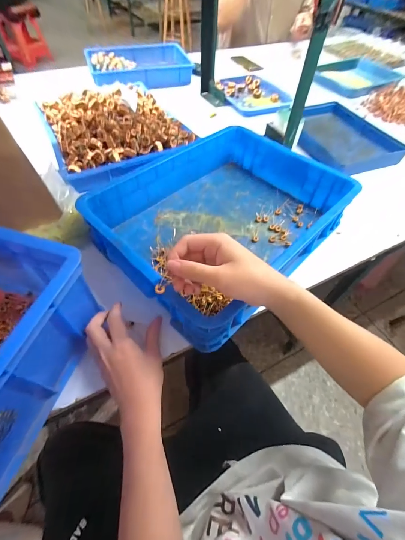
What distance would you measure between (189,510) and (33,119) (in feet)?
3.562

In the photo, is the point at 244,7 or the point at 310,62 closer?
the point at 310,62

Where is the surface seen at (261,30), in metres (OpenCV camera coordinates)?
(0.291, -1.174, 1.253)

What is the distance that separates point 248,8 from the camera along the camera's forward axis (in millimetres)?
1191

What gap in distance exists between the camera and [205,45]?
81.2 cm

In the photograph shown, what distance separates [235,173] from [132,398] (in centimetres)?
53.3

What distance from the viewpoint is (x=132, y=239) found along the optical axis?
0.488 meters

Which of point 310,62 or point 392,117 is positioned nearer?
point 310,62

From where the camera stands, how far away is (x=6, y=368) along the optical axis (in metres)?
0.228

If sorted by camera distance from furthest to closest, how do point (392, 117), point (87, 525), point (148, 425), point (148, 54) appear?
point (148, 54), point (392, 117), point (87, 525), point (148, 425)

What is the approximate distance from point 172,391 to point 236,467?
0.641 feet

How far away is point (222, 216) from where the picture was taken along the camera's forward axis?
0.539 meters

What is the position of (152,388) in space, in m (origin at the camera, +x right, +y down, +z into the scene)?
(-0.062, 0.147, 0.317)

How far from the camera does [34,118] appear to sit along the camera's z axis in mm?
831

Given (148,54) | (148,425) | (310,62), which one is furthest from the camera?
(148,54)

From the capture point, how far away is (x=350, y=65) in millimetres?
1125

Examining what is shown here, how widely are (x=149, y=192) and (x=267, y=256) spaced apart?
0.884 ft

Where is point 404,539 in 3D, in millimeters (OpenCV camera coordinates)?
(144, 192, 183)

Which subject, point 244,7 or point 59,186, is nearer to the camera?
point 59,186

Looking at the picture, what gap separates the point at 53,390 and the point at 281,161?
23.35 inches

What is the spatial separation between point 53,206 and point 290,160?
1.584ft

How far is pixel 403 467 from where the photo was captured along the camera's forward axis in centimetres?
23.1

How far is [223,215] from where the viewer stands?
542 millimetres
